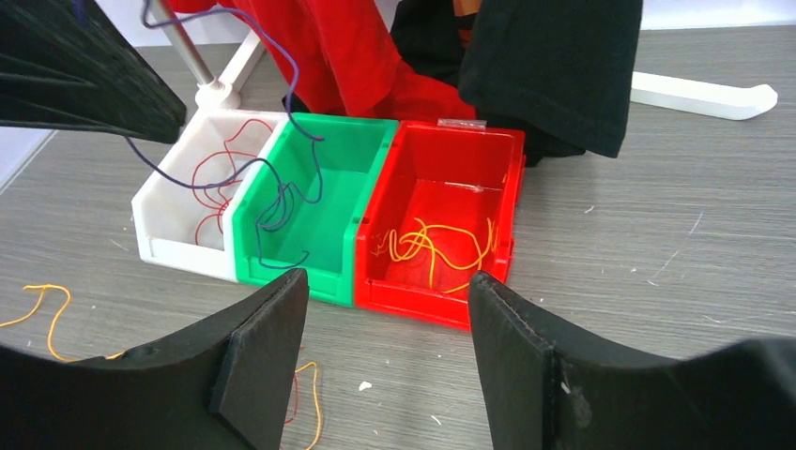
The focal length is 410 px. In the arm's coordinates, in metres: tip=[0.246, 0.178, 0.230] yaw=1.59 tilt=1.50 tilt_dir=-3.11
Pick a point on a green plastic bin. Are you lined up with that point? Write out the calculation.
Green plastic bin: pixel (319, 232)
Where the gripper would land if lowered straight down: (438, 410)
Error right in the picture ≈ -0.115 m
Error up in the picture ≈ 0.182 m
Picture right, in the arm's axes = (cos(yaw), sin(yaw)) = (cos(1.59), sin(1.59)) = (-0.019, 1.000)
Picture up, in the arm's axes = (-sin(yaw), cos(yaw)) = (-1.000, -0.019)
Move = error right · picture right + error up · picture up = -0.115 · (-0.019, 1.000) + 0.182 · (-1.000, -0.019) = (-0.180, -0.118) m
Goal = tip + move = (0.246, 0.178) + (-0.180, -0.118) = (0.066, 0.060) m
Length of the move = √((-0.180)² + (-0.118)²) = 0.215 m
Lined up (within 0.02 m)? 0.215 ≥ 0.02, so no
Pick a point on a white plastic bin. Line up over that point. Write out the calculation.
White plastic bin: pixel (170, 213)
Where the gripper would land if lowered straight down: (438, 410)
Error right in the picture ≈ -0.271 m
Error up in the picture ≈ 0.197 m
Picture right, in the arm's axes = (cos(yaw), sin(yaw)) = (cos(1.59), sin(1.59)) = (-0.019, 1.000)
Picture up, in the arm's axes = (-sin(yaw), cos(yaw)) = (-1.000, -0.019)
Move = error right · picture right + error up · picture up = -0.271 · (-0.019, 1.000) + 0.197 · (-1.000, -0.019) = (-0.192, -0.275) m
Goal = tip + move = (0.246, 0.178) + (-0.192, -0.275) = (0.054, -0.097) m
Length of the move = √((-0.192)² + (-0.275)²) = 0.335 m
Lined up before the move (within 0.02 m)? 0.335 ≥ 0.02, so no
